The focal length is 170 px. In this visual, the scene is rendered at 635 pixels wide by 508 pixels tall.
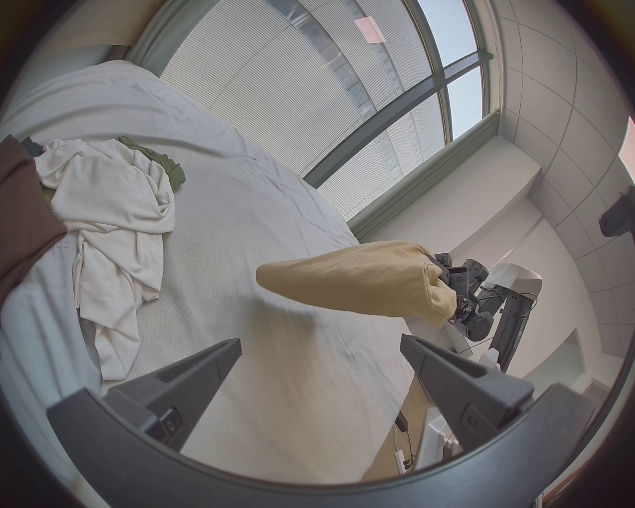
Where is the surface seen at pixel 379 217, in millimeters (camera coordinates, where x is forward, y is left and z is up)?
(1957, -736, 448)

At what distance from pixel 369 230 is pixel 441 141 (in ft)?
4.663

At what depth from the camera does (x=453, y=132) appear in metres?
1.429

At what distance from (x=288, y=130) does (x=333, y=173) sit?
0.518m

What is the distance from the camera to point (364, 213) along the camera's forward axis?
191.5cm

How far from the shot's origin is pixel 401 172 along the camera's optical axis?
1.680 meters

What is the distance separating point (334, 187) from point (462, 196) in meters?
1.572

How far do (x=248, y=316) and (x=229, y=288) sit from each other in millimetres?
54

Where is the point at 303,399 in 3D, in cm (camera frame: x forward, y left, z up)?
(22.4, 2.3, -23.1)

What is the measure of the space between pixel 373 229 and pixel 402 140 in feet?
3.531

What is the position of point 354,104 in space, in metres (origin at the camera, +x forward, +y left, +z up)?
(1.057, -0.289, 1.179)

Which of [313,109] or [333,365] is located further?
[313,109]

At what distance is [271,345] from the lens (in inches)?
9.93

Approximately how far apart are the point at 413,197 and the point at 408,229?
1.321 ft

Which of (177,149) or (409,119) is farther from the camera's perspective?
(409,119)

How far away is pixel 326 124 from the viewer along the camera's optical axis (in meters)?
1.138

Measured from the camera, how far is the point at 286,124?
103.2 cm

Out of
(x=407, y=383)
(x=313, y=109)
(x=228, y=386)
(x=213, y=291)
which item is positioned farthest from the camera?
(x=313, y=109)

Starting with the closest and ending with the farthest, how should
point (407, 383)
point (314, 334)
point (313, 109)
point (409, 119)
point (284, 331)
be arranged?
point (284, 331), point (314, 334), point (407, 383), point (313, 109), point (409, 119)

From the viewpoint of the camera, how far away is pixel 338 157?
1.315 m

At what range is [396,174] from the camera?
1.681 metres

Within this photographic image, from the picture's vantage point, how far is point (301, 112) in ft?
3.288

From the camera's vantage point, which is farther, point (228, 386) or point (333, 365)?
point (333, 365)
